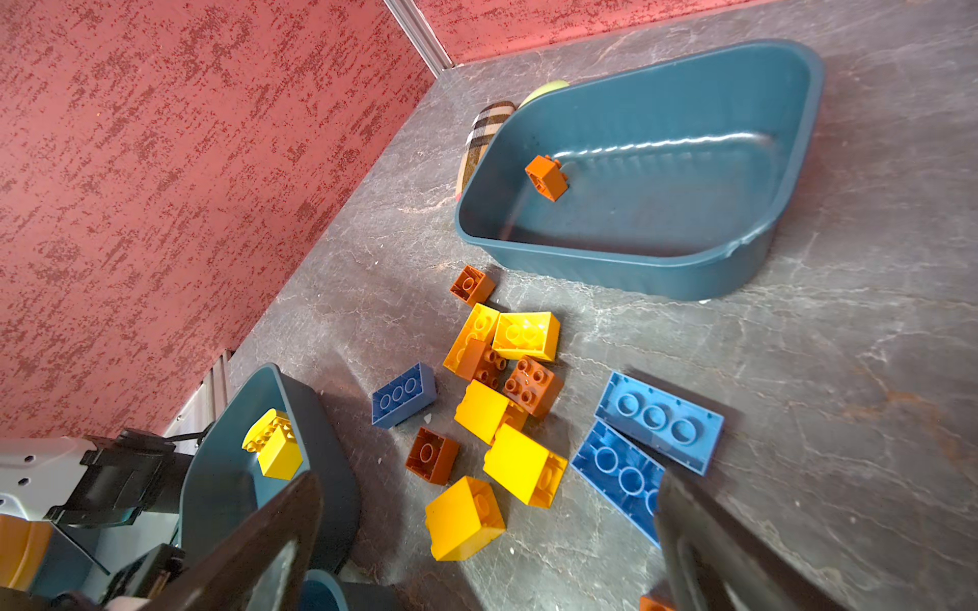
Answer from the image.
Q1. Name the horizontal direction in the image that the blue lego at <667, 423> should be moved to align with the gripper.
A1. left

Q2. gripper right or left of the yellow brick at <524, 465>?
A2. left

Q3. Should the blue brick at <616, 467> be moved right in order to line up with the stationary gripper?
A3. nope

Q4. Does forward motion of 20 centimetres put the gripper's fingertips on the far side of the point level with the blue lego at <667, 423>?
A4. yep

